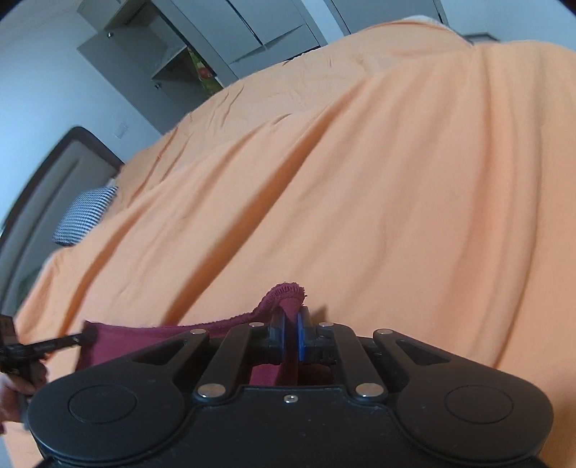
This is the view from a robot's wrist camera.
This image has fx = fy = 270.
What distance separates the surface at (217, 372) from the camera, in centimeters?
6.4

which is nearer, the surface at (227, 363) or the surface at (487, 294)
surface at (227, 363)

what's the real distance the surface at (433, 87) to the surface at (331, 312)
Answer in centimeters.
23.5

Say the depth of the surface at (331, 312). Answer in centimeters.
17.1

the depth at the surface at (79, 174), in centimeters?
140.6

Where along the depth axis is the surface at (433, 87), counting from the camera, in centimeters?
20.4

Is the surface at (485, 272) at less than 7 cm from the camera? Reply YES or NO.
NO

